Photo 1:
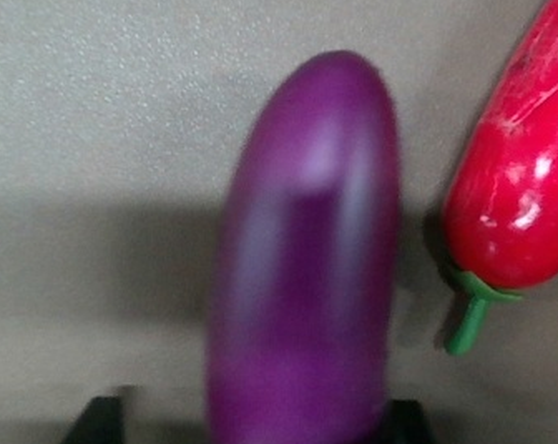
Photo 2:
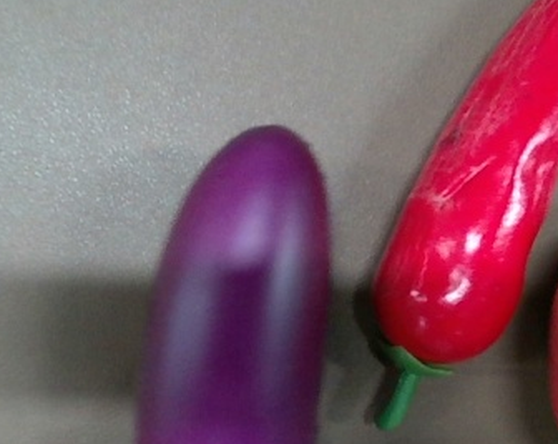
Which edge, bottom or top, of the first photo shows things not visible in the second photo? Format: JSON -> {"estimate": "bottom"}
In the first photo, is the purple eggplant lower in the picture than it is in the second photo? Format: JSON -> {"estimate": "no"}
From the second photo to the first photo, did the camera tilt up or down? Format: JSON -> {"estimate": "down"}
